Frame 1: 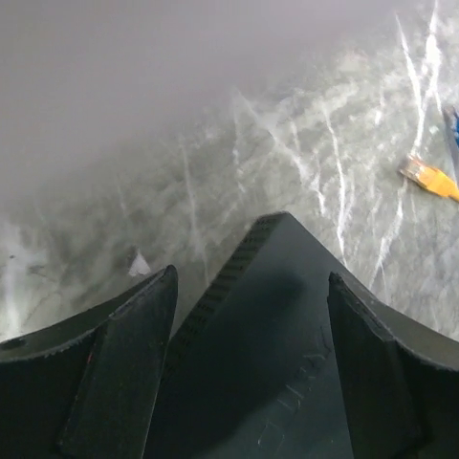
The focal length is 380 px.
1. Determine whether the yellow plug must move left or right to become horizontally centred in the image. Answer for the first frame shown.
left
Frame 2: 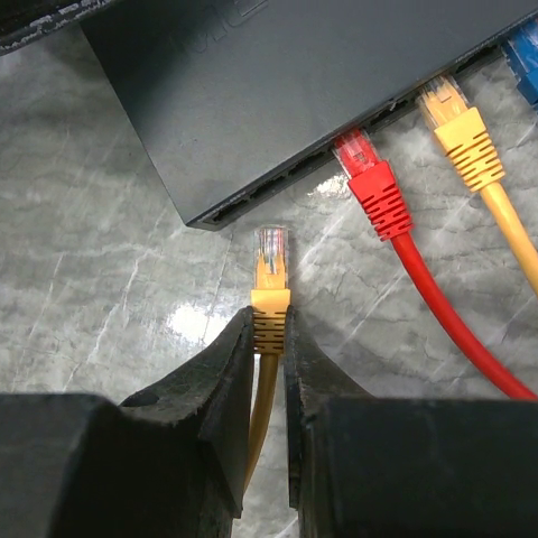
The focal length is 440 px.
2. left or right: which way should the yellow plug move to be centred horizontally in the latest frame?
left
